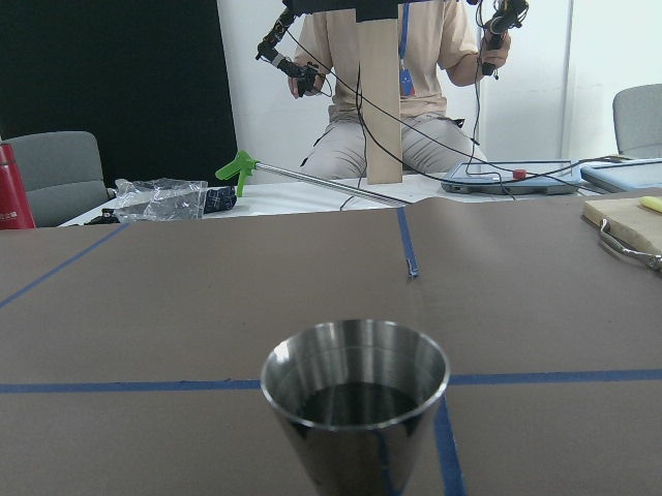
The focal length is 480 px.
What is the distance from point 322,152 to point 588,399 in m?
1.297

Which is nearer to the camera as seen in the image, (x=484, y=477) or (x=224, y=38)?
(x=484, y=477)

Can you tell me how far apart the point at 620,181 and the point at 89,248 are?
0.986 metres

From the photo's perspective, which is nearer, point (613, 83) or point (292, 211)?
point (292, 211)

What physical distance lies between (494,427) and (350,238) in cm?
33.7

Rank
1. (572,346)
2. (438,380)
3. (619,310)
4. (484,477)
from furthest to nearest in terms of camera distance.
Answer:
(619,310)
(572,346)
(484,477)
(438,380)

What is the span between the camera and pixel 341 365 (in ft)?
0.483

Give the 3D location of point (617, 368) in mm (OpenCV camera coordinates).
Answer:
(178, 73, 299)

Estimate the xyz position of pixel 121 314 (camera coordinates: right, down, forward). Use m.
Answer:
(-0.189, 0.058, 0.432)

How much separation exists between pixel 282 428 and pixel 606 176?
3.661ft

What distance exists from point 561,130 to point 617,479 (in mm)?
2601

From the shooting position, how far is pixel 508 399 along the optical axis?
281 mm

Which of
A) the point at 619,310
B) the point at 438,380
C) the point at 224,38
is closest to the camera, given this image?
the point at 438,380

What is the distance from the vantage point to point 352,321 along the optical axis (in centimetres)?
14.6

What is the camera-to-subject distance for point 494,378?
29.9 cm

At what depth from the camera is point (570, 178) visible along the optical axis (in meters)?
1.041

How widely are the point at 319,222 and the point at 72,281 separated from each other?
0.975ft

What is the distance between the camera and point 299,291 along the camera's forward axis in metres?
0.444

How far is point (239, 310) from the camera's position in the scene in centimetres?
41.9

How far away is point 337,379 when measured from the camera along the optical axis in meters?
0.147

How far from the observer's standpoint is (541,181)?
103.4 centimetres

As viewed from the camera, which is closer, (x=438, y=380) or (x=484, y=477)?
(x=438, y=380)

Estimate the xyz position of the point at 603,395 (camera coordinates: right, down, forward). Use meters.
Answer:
(0.157, 0.083, 0.276)
